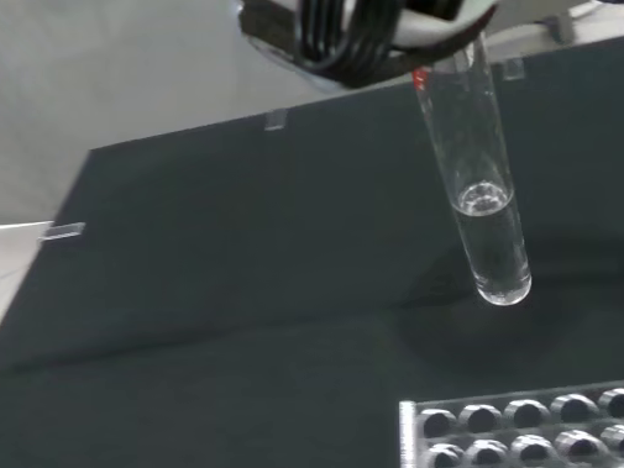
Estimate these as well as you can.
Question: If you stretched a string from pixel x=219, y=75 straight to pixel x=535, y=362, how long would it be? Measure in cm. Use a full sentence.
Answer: The actual distance between pixel x=219, y=75 and pixel x=535, y=362 is close to 110.6 cm.

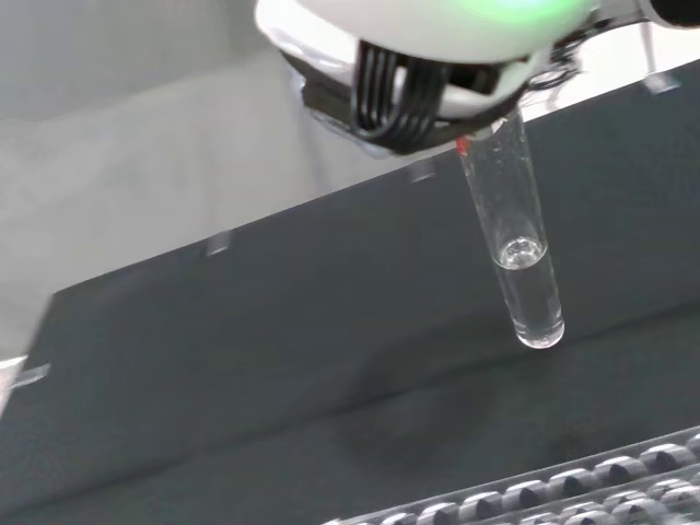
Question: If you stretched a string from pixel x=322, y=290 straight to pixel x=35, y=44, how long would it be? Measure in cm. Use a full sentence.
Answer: The actual distance between pixel x=322, y=290 and pixel x=35, y=44 is close to 87.3 cm.

